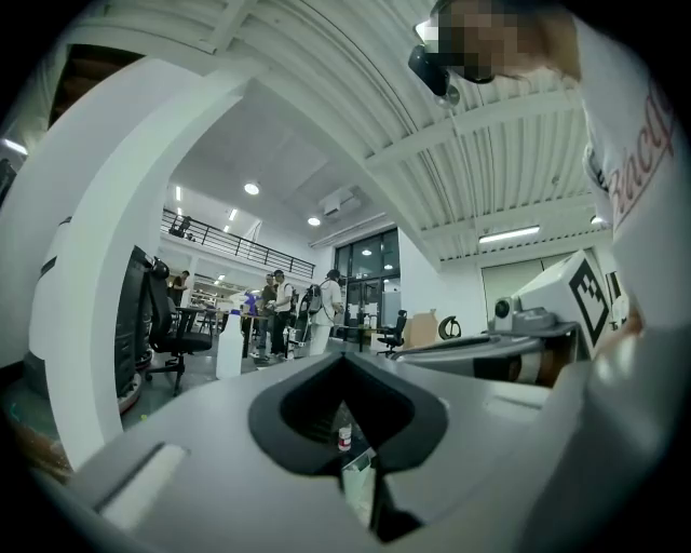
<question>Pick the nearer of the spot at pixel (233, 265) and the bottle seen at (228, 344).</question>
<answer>The bottle seen at (228, 344).</answer>
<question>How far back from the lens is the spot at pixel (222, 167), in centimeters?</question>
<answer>411.6 centimeters.</answer>
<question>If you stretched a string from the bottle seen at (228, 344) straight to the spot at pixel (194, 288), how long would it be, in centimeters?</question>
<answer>632.4 centimeters.</answer>
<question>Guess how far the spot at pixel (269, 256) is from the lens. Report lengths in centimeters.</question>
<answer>627.0 centimeters.</answer>
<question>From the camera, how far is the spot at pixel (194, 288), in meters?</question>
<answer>4.457 meters.</answer>
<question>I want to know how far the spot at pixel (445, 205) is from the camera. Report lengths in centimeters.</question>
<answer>217.8 centimeters.</answer>
